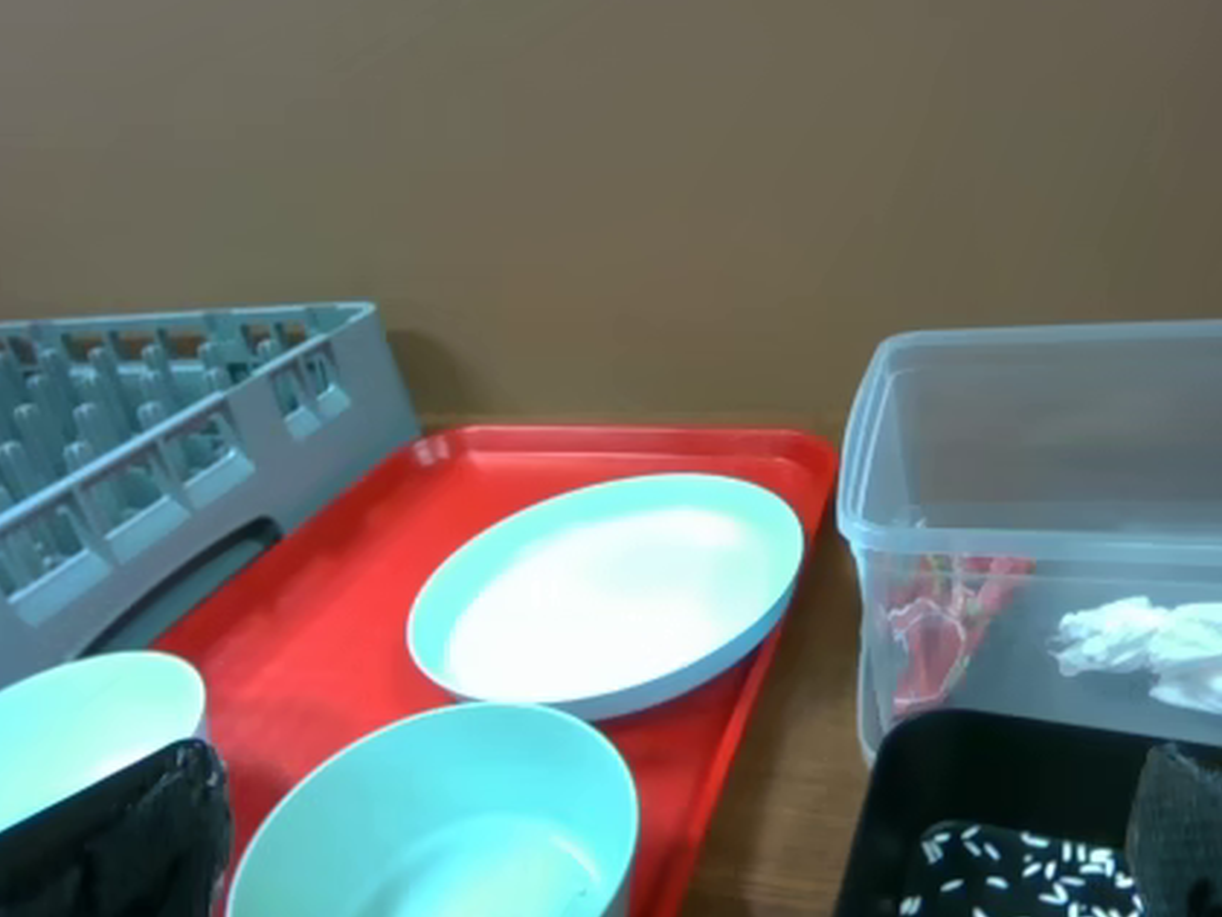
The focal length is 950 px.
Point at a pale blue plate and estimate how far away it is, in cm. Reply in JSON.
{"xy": [613, 593], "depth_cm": 46.1}
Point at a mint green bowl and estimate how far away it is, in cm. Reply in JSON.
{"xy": [439, 854], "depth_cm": 31.8}
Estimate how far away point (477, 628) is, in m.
0.452
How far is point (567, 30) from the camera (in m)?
0.555
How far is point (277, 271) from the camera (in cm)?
69.5
